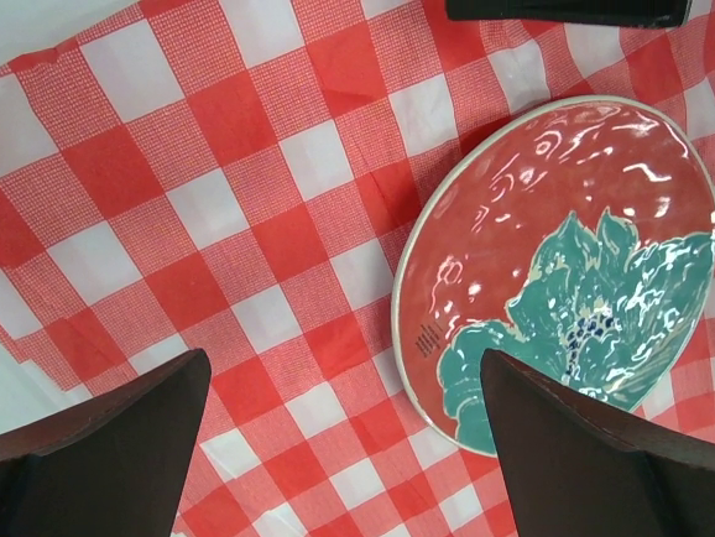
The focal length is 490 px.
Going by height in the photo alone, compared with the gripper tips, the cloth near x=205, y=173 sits higher.
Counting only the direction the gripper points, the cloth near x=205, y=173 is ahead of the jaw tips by 11 cm.
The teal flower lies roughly 23 cm from the fingertips.
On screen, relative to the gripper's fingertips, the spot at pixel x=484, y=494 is lower.
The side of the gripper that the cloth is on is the left.
